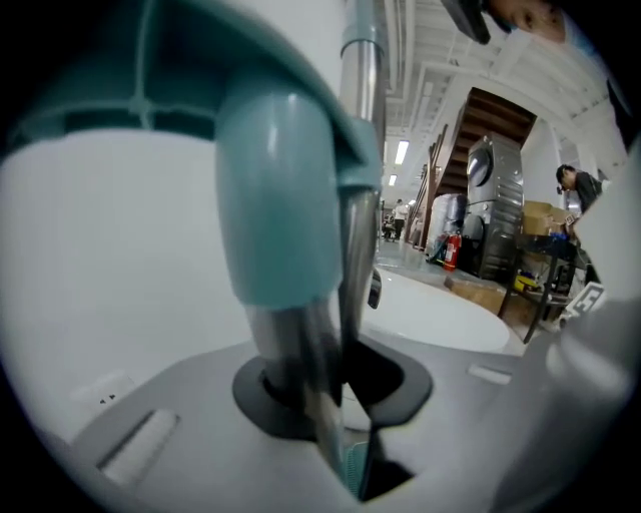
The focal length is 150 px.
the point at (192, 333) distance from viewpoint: 16 centimeters
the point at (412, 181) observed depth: 397 centimeters
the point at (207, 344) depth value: 18 centimeters
